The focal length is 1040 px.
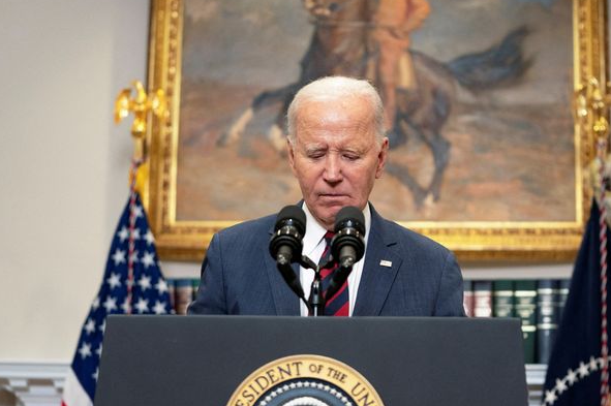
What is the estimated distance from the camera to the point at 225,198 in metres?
5.92

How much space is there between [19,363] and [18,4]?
210 centimetres

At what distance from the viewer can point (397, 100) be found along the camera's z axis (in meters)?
5.91

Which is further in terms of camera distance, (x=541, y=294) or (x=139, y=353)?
(x=541, y=294)

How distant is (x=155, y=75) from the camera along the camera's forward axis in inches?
235

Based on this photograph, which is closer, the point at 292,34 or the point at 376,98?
the point at 376,98

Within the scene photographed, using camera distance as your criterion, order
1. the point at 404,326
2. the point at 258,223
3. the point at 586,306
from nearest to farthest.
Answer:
1. the point at 404,326
2. the point at 258,223
3. the point at 586,306

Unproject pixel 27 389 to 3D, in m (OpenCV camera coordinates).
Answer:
(-1.50, 1.01, 5.73)

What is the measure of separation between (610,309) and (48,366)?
2963 millimetres

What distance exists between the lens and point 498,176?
19.1ft

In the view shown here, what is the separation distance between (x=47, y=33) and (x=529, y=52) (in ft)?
9.22

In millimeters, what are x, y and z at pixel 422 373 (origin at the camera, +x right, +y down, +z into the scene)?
(210, 306, 1877)

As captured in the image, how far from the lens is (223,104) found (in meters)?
6.02

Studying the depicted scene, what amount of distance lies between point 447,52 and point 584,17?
80cm

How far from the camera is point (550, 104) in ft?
19.2

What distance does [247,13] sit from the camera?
240 inches

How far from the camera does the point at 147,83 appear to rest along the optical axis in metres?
6.00

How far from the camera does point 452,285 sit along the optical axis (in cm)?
280

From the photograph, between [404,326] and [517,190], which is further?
[517,190]

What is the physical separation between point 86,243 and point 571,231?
8.90 feet

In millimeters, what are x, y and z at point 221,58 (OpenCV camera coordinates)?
(-486, -840, 6061)

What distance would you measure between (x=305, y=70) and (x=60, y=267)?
1.78 metres

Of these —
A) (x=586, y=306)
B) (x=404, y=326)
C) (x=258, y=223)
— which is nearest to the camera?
(x=404, y=326)
